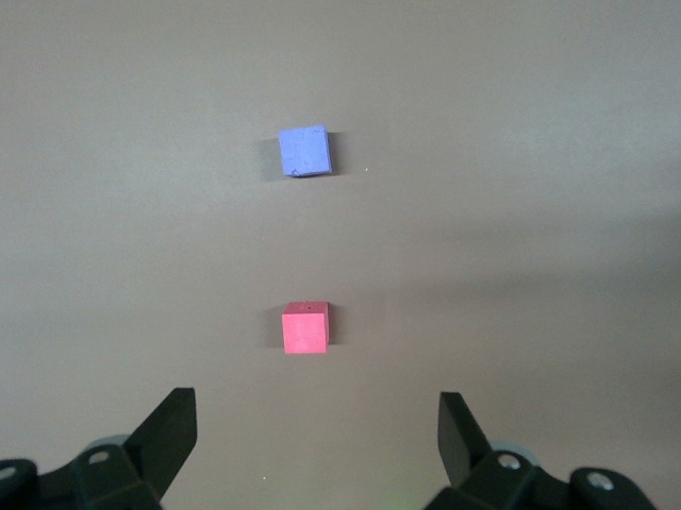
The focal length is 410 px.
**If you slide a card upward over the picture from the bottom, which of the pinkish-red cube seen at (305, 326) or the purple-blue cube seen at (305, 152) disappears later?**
the purple-blue cube

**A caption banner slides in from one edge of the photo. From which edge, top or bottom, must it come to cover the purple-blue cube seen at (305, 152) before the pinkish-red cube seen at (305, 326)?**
top

